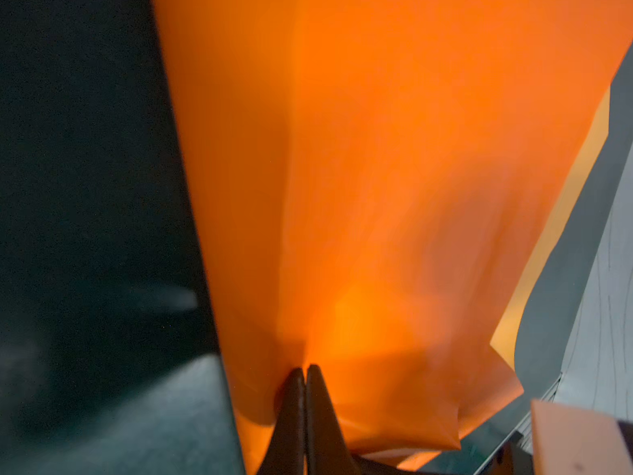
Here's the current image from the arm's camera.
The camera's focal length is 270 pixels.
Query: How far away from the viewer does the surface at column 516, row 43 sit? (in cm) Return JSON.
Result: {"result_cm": 10.1}
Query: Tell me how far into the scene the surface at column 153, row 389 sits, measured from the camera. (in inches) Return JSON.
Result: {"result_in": 3.4}
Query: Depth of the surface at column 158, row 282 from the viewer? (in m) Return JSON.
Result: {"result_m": 0.079}
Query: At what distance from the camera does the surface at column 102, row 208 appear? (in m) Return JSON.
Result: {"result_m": 0.067}
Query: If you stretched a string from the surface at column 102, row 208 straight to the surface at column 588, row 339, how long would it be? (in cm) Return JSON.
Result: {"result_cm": 73.9}
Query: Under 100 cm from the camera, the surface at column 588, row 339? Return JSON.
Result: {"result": true}
